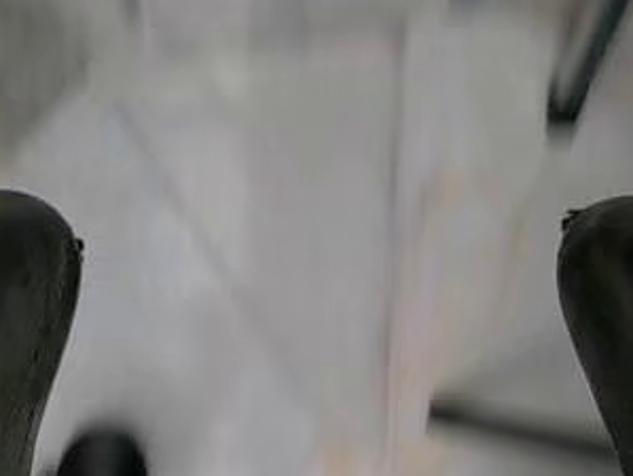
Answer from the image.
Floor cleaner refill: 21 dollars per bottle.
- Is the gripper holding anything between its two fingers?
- No, nothing.
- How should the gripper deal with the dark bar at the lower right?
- Move slowly around it and avoid bumping it, since it may be part of a piece of furniture.
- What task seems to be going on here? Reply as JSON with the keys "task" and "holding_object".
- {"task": "unclear, the open gripper is pointed at a pale floor", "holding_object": false}
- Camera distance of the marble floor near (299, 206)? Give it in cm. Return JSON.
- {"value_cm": 63.6}
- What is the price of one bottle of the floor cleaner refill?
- 21 dollars
